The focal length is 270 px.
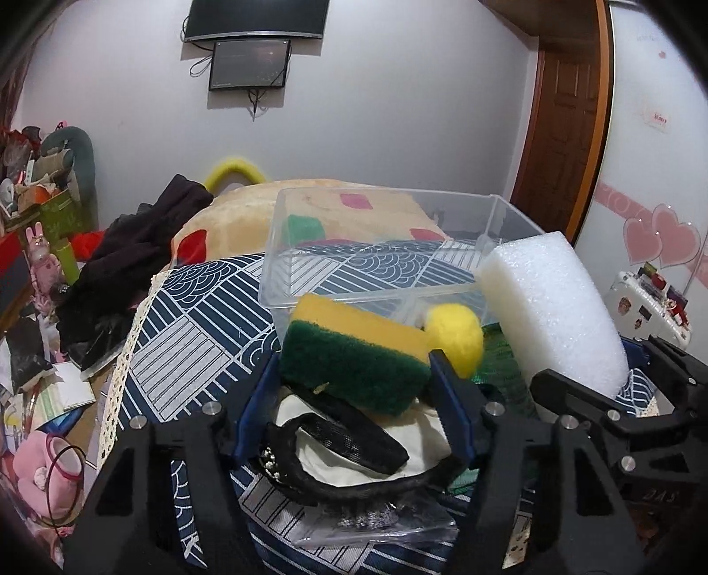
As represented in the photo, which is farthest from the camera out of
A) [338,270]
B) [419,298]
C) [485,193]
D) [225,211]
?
[485,193]

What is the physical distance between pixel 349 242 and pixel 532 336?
22.2cm

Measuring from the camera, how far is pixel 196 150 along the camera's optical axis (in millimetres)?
1140

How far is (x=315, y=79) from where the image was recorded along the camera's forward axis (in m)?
1.14

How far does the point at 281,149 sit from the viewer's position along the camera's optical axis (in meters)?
1.32

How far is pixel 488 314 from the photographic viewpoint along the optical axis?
6.76 inches

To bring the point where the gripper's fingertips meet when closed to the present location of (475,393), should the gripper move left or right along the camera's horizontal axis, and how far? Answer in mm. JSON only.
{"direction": "right", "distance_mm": 41}

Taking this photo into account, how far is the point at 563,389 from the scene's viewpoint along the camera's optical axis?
0.09 metres

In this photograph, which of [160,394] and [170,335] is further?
[170,335]

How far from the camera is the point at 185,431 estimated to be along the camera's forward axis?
0.06 meters

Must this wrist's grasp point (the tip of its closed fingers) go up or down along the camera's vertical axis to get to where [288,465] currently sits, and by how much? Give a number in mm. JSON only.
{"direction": "down", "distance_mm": 31}

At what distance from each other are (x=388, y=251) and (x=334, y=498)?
10.06 inches

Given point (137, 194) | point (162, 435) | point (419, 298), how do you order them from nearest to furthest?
1. point (162, 435)
2. point (419, 298)
3. point (137, 194)

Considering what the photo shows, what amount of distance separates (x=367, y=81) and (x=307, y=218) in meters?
1.45

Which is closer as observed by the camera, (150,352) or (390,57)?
(150,352)

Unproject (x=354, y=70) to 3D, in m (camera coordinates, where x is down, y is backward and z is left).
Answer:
(-1.194, -1.164, 0.003)

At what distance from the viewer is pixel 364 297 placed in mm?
141

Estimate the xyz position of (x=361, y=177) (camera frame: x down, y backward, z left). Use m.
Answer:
(-0.666, -1.584, -0.040)

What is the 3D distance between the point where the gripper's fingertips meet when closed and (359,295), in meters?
0.03

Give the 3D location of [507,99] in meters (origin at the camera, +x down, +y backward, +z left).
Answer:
(-1.459, -1.506, -1.189)

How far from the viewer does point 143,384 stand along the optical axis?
0.488 ft

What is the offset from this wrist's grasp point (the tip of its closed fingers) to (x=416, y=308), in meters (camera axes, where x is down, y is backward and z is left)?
(-0.022, -0.020, -0.035)

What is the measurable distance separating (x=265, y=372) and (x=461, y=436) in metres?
0.07

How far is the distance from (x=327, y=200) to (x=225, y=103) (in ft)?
4.37

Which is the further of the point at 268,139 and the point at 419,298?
the point at 268,139

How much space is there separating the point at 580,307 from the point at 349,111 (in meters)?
1.57

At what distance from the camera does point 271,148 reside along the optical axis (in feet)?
4.25
